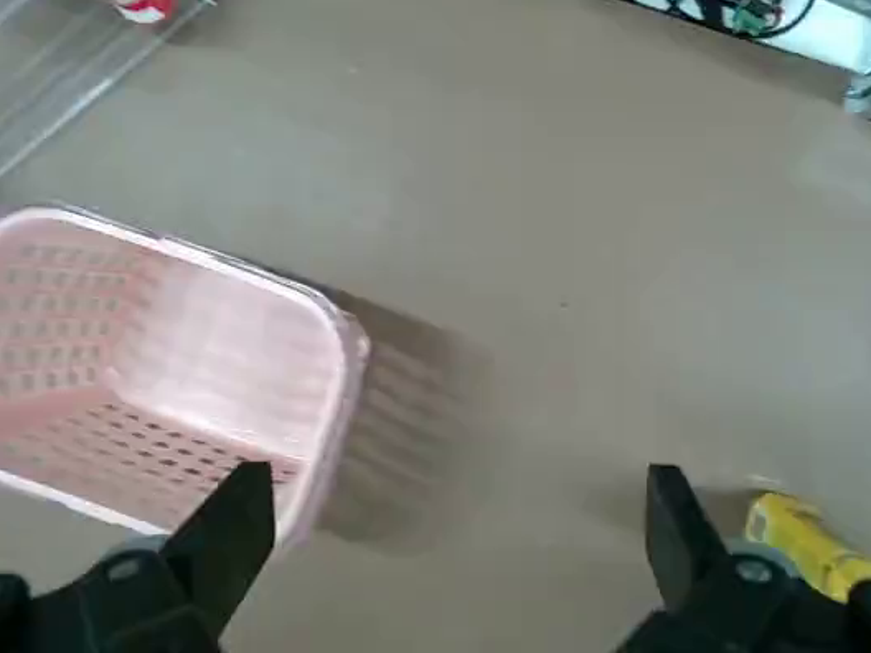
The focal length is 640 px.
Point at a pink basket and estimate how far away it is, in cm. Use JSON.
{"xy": [141, 363], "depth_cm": 60.7}
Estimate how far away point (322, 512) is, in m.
0.601
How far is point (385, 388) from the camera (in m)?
0.606
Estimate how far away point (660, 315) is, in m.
0.605
